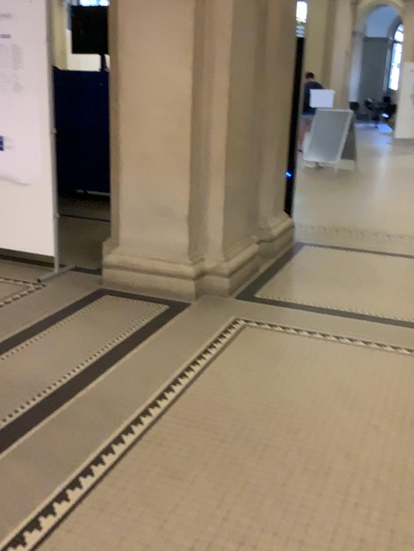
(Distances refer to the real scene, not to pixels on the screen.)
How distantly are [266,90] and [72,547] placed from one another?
3.46 metres

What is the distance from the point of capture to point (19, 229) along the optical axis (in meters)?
4.69

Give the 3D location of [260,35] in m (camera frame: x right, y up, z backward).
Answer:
(0.37, 1.66, -4.30)

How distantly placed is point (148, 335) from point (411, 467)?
1.69 metres

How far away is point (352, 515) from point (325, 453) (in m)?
0.37

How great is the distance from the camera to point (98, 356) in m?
3.36

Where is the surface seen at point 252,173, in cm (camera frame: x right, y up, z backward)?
(33, 75, -459)

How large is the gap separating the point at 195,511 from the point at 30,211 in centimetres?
303

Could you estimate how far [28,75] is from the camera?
4.29m

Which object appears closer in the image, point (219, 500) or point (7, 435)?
point (219, 500)

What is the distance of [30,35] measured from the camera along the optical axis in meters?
4.21

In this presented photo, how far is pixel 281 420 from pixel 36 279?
2.42 meters

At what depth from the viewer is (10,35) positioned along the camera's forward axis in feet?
14.1

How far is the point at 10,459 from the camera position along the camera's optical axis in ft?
7.93

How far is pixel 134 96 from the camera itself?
4049 mm

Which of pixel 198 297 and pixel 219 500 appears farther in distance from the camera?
pixel 198 297

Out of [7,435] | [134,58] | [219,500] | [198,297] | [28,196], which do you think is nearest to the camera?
[219,500]

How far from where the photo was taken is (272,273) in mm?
4787

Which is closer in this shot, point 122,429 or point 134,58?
point 122,429

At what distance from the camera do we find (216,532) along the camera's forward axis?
2.08 m

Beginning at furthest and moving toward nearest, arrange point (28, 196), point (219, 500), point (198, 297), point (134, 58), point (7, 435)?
1. point (28, 196)
2. point (198, 297)
3. point (134, 58)
4. point (7, 435)
5. point (219, 500)

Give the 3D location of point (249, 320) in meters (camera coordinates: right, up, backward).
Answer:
(0.26, -0.28, -3.92)

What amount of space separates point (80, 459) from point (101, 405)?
1.41ft
